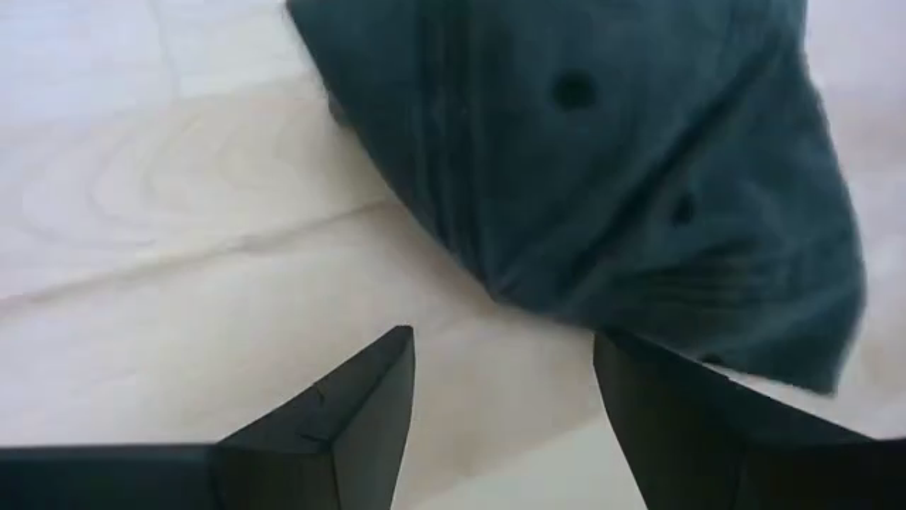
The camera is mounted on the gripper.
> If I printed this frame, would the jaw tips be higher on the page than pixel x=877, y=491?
Yes.
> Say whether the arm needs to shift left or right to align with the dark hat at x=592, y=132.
Going by the photo, right.
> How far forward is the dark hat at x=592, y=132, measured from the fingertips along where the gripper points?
2.2 centimetres from the fingertips.
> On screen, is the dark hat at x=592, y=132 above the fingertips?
Yes.
